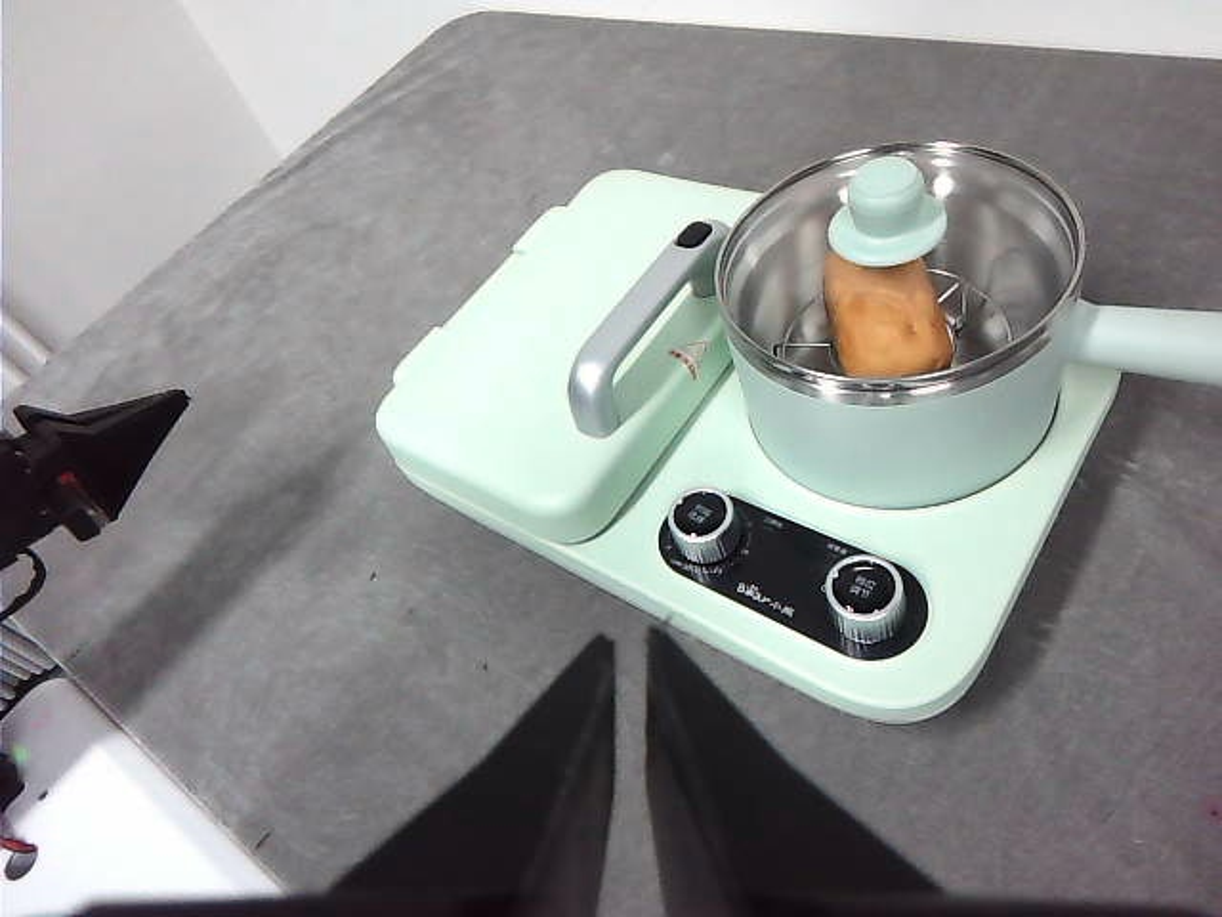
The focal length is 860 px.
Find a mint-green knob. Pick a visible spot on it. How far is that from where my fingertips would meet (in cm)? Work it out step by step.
Where the fingertips would meet: pixel (633, 662), depth ≈ 12.3 cm
Mint-green knob: pixel (888, 224), depth ≈ 35.6 cm
Ahead = object depth − fingertip depth = 35.6 − 12.3 = 23.3 cm
Right of the fingertips ≈ 10.7 cm
Down from the fingertips ≈ -12.5 cm
Straight-line distance = √(ahead² + right² + down²) = √(23.3² + 10.7² + (-12.5)²) = 28.5 cm
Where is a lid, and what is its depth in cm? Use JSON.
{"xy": [478, 425], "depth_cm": 47.3}
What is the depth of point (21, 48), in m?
1.224
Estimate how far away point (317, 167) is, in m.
0.890
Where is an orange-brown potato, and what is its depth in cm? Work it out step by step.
Position in the image: (888, 325)
Edges: (829, 318), (935, 304)
Size in the image = √((935 − 829)² + (318 − 304)²) = 107 px
Real size ≈ 4.6 cm
Distance = focal length × real size / size in the image = 860 × 4.6 / 107 = 37.0 cm
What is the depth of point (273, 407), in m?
0.671
